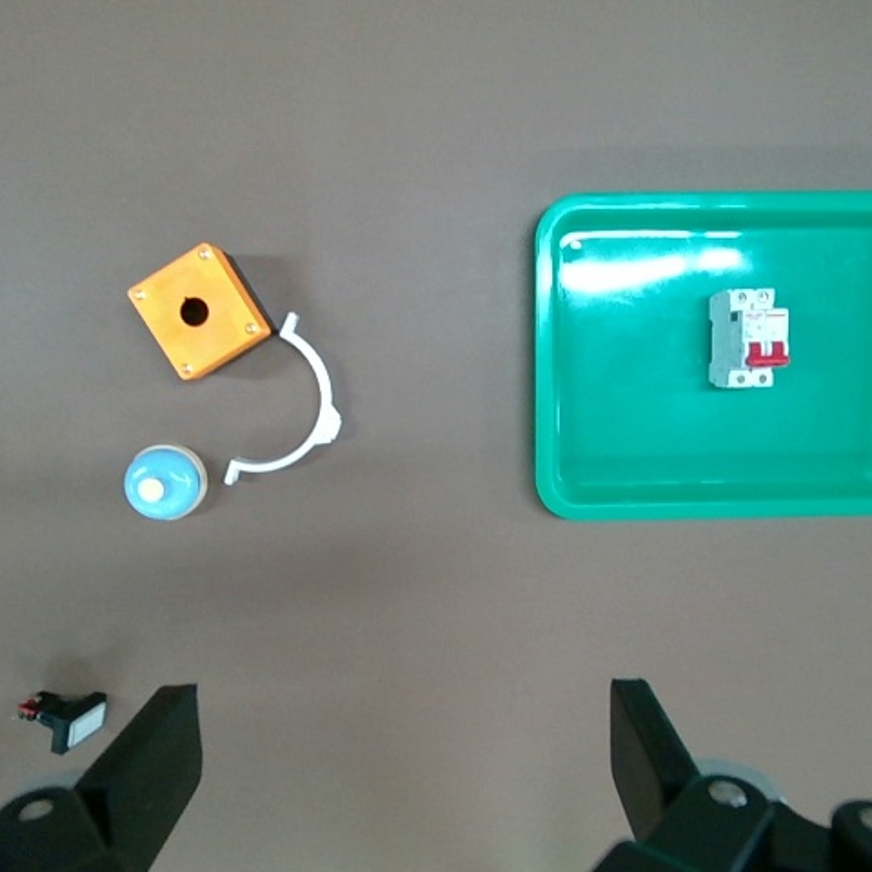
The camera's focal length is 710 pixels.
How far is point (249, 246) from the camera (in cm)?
57.8
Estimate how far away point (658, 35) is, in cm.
56.2
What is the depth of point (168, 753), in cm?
13.3
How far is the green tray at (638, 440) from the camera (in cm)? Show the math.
True span: about 26.2 cm
Edge pixels: (741, 193), (741, 515)
Span in the image = 515 - 193 = 322 px
Distance = focal length * true span / span in the image = 710 * 26.2 / 322 = 57.8 cm
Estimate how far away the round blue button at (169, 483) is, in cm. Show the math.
True span: about 6.3 cm
Edge pixels: (124, 483), (206, 483)
Span in the image = 206 - 124 = 82 px
Distance = focal length * true span / span in the image = 710 * 6.3 / 82 = 54.5 cm
